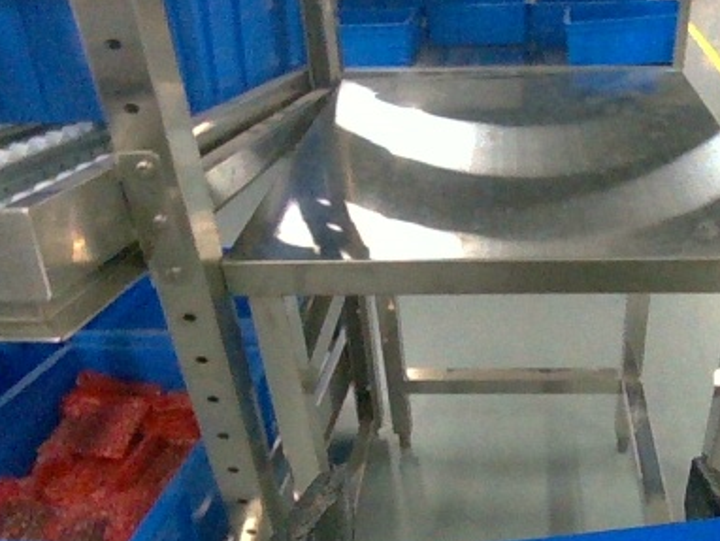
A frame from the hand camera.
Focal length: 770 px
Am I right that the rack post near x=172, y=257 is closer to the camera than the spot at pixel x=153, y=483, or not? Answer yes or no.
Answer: Yes
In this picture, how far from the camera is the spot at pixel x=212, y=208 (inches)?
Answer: The camera is 28.2in from the spot at pixel x=212, y=208.
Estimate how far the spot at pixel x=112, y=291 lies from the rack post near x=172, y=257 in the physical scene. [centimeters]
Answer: Best guess: 6.4cm.
